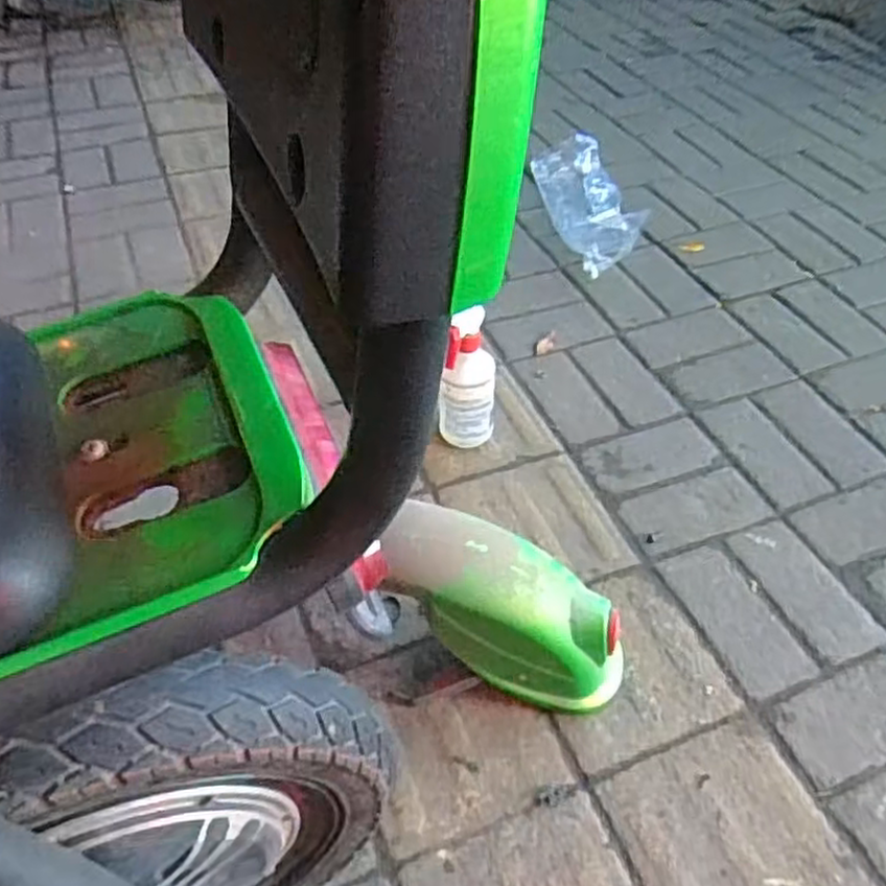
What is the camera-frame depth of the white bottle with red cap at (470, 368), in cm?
98.0
